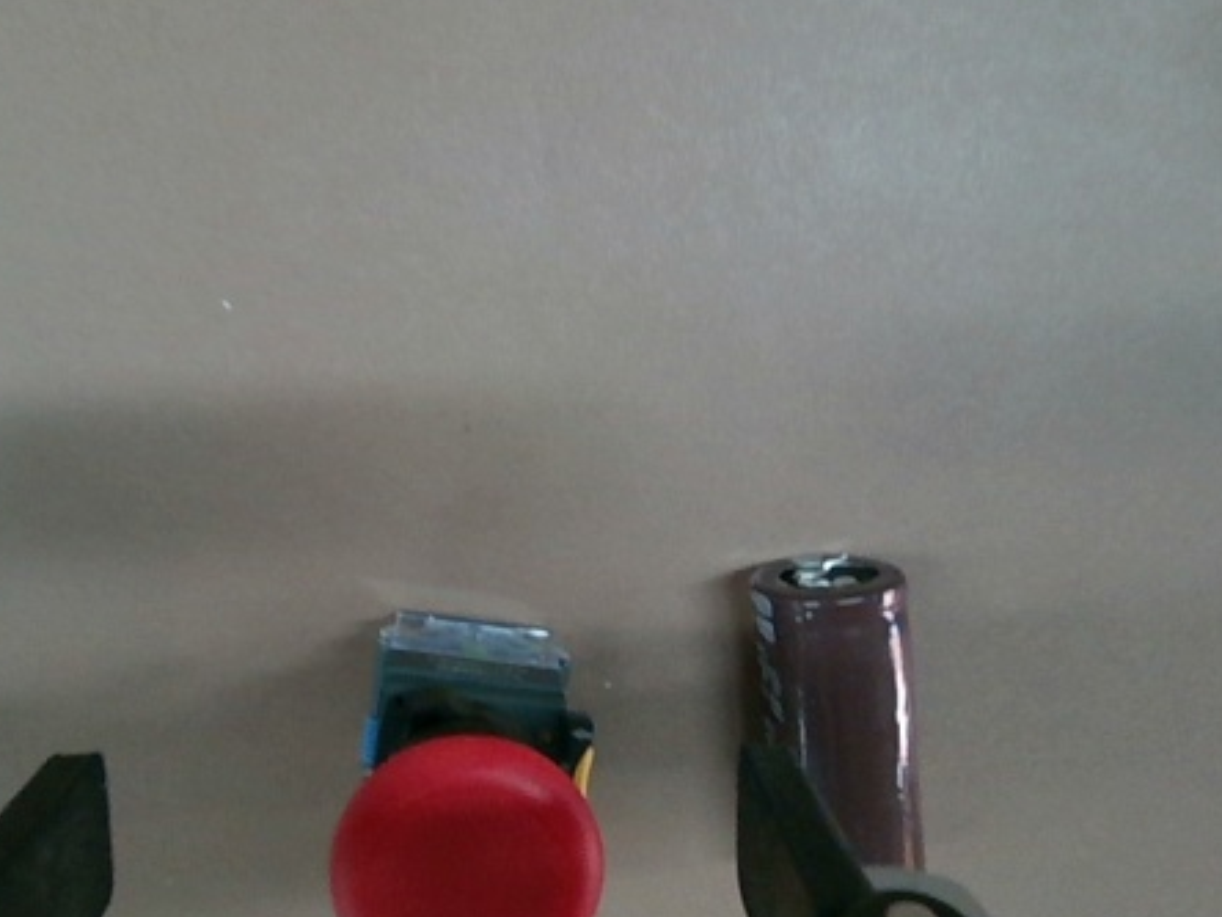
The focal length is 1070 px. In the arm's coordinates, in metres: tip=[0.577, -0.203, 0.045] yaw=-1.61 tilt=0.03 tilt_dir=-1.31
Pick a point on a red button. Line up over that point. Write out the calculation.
Red button: at (463, 866)
Spot straight below the gripper: (428, 773)
Offset right in the image ~ 0.005 m
Offset up in the image ~ -0.009 m
Image right, in the arm's axes = (cos(yaw), sin(yaw)) = (cos(-1.61), sin(-1.61)) = (-0.039, -0.999)
Image up, in the arm's axes = (-sin(yaw), cos(yaw)) = (0.999, -0.039)
Move = offset right * image right + offset up * image up = 0.005 * (-0.039, -0.999) + (-0.009) * (0.999, -0.039) = (-0.009, -0.005) m
Goal = tip + move = (0.577, -0.203) + (-0.009, -0.005) = (0.568, -0.208) m
Length of the move = sqrt((-0.009)**2 + (-0.005)**2) = 0.010 m
Lined up before moving (within 0.02 m)? 0.010 < 0.02, so yes
